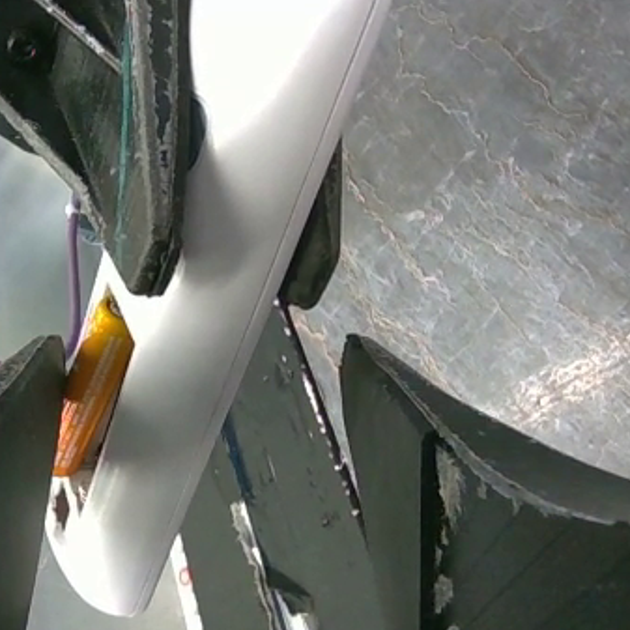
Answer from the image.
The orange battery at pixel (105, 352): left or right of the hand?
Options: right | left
left
